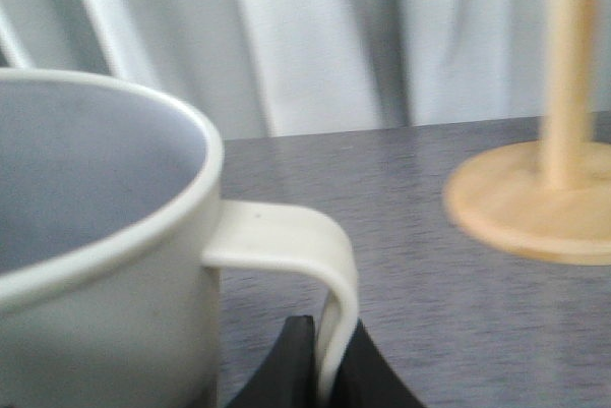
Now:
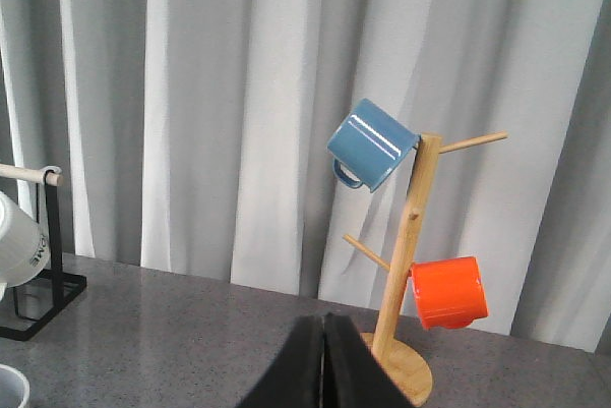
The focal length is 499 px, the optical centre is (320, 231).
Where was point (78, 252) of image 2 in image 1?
hidden
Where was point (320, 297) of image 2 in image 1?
[417, 121]
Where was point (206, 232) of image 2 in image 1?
[217, 68]
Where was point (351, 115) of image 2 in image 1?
out of view
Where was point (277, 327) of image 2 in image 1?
[354, 173]
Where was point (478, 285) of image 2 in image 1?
out of view
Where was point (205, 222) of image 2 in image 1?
[211, 51]
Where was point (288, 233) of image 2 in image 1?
[338, 19]
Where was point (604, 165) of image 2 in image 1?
out of view
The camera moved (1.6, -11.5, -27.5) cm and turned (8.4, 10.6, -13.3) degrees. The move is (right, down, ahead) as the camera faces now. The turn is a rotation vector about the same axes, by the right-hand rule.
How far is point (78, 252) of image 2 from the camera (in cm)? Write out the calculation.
In image 1: hidden, so can't triangulate
Depth ≈ 75.7 cm
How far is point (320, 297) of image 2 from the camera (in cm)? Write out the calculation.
In image 1: (417, 121)
Lens distortion: small
Without the rotation = (417, 121) rotated by (-8.4, -10.6, 13.3) degrees = (337, 211)
Parallax in y = 211 - 297 = -86 px
Pixels from centre = 211 - 231 = -20 px
Depth = (focal length · move down - pixels from centre · move ahead) / parallax = (499 · (-11.5) - (-20) · (-27.5)) / (-86) = (-5738.5 - 550) / (-86) = -6288.5 / (-86) = 73.1 cm
